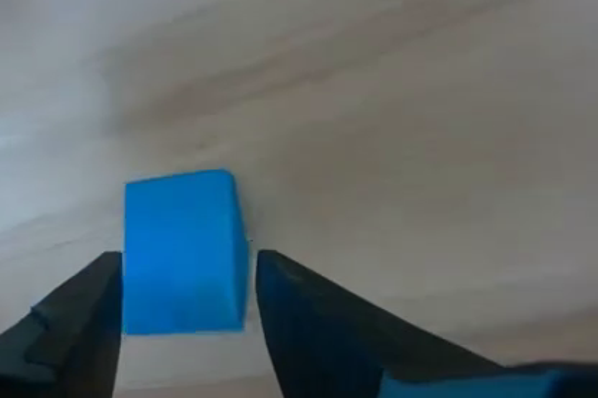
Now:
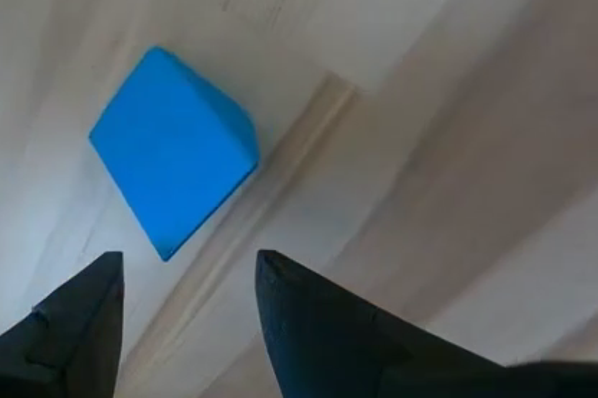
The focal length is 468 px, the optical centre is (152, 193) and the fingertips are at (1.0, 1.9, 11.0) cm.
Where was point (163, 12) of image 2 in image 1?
[255, 155]
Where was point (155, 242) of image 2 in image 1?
[129, 317]
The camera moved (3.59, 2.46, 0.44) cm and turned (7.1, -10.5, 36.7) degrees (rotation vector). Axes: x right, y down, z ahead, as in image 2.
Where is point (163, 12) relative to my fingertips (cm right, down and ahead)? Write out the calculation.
Match in image 1: (255, 155)
Lens distortion: small
Corrected for the turn = (255, 155) rotated by (-7.1, 10.5, -36.7) degrees = (314, 125)
Parallax in x = 314 - 163 = 151 px
Pixels from centre = 314 - 152 = 162 px
Depth = (focal length * move right - pixels from centre * move ahead) / parallax = (468 * 3.59 - 162 * 0.44) / 151 = (1680.12 - 71.28) / 151 = 1608.84 / 151 = 10.7 cm
Right of the camera = (x - centre x) * depth / focal length = (163 - 152) * 10.7 / 468 = 0.3 cm
Down from the camera = (y - centre y) * depth / focal length = (12 - 193) * 10.7 / 468 = -4.1 cm
Offset = (right, down, depth) - fingertips = (0.3, -4.1, 10.7) - (1.0, 1.9, 11.0) = (-0.7, -6.0, -0.3) cm
Between the fingers? no
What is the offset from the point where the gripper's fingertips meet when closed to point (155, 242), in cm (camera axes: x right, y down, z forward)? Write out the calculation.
Match in image 1: (129, 317)
Lens distortion: small
Corrected for the turn = (129, 317) rotated by (-7.1, 10.5, -36.7) degrees = (313, 342)
Parallax in x = 313 - 155 = 158 px
Pixels from centre = 313 - 152 = 161 px
Depth = (focal length * move right - pixels from centre * move ahead) / parallax = (468 * 3.59 - 161 * 0.44) / 158 = (1680.12 - 70.84) / 158 = 1609.28 / 158 = 10.2 cm
Right of the camera = (x - centre x) * depth / focal length = (155 - 152) * 10.2 / 468 = 0.1 cm
Down from the camera = (y - centre y) * depth / focal length = (242 - 193) * 10.2 / 468 = 1.1 cm
Offset = (right, down, depth) - fingertips = (0.1, 1.1, 10.2) - (1.0, 1.9, 11.0) = (-0.9, -0.8, -0.8) cm
Between the fingers? maybe
